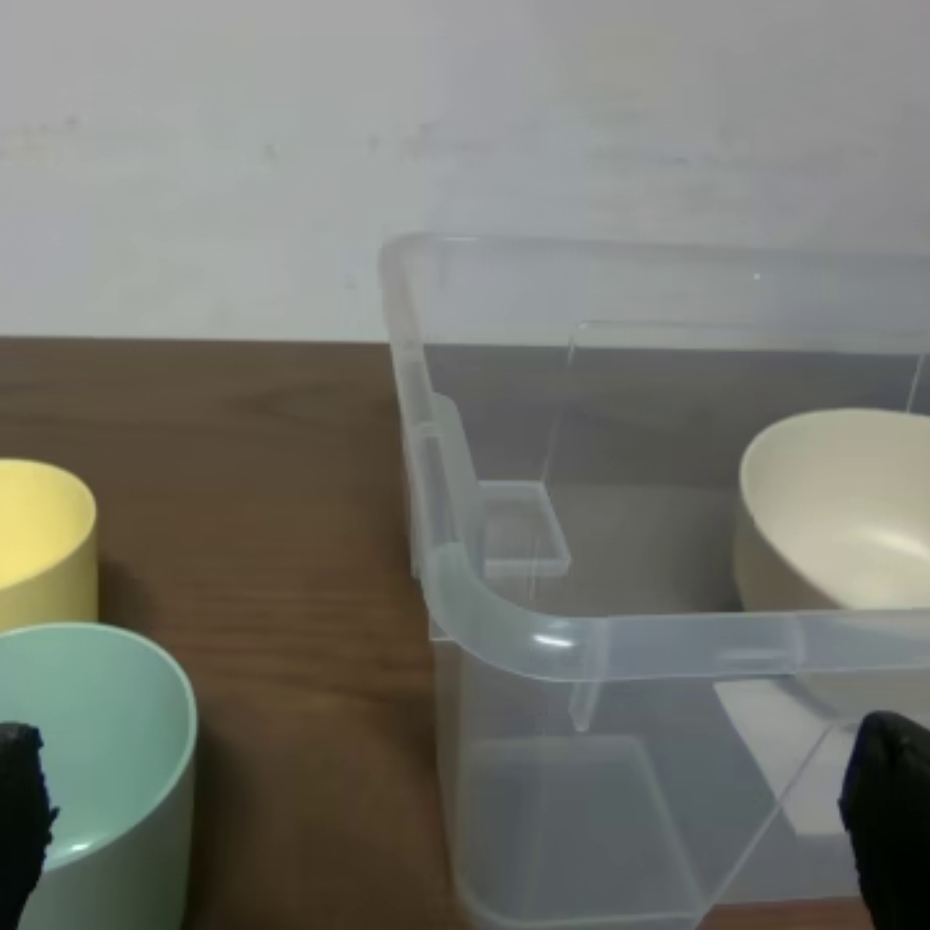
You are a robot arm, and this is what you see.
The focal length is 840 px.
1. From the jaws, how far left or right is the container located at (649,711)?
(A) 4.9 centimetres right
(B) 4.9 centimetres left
A
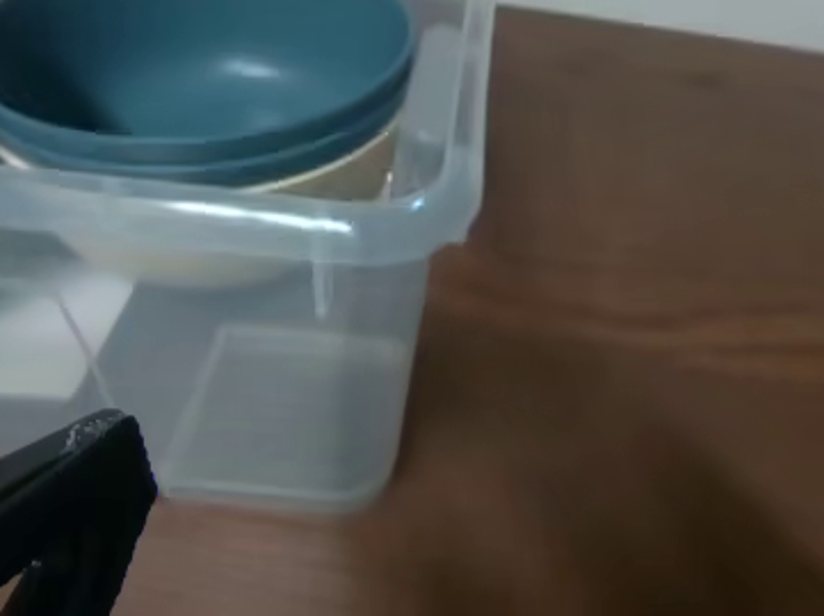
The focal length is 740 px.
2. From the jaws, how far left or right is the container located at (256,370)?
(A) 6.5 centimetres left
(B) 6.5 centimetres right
A
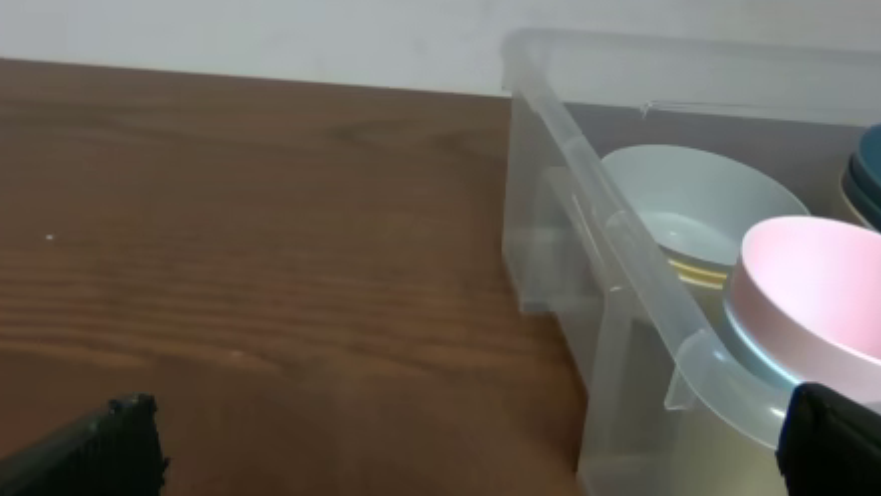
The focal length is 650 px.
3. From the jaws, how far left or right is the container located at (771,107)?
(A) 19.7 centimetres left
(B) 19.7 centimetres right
B
